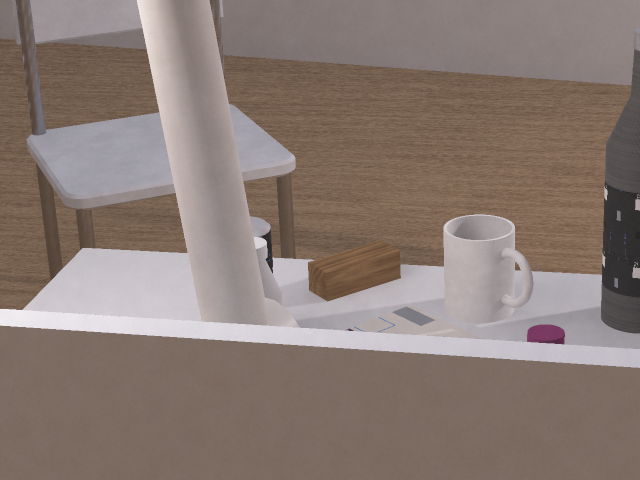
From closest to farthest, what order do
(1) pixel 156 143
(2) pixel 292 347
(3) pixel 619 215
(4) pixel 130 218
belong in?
(2) pixel 292 347 < (3) pixel 619 215 < (1) pixel 156 143 < (4) pixel 130 218

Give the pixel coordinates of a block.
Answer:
(354,270)

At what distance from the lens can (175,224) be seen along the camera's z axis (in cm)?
369.7

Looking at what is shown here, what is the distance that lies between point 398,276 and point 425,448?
872mm

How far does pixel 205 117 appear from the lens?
1126mm

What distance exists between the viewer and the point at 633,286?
1.45 m

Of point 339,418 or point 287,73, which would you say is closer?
point 339,418

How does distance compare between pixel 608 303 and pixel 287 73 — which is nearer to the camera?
pixel 608 303

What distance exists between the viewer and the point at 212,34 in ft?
3.69

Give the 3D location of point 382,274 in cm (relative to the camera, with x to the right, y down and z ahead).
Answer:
(6.8, 3.8, 160.7)

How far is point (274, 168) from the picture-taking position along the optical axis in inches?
106.55

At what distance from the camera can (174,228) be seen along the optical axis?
3.67 m

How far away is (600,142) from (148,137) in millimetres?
1685

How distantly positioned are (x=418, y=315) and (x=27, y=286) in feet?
6.57

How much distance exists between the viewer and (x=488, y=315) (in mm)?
1506

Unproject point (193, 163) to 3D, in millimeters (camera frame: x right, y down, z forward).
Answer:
(-98, -59, 1136)

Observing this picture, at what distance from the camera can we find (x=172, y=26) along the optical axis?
1103 millimetres

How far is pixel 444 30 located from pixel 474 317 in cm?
339.9
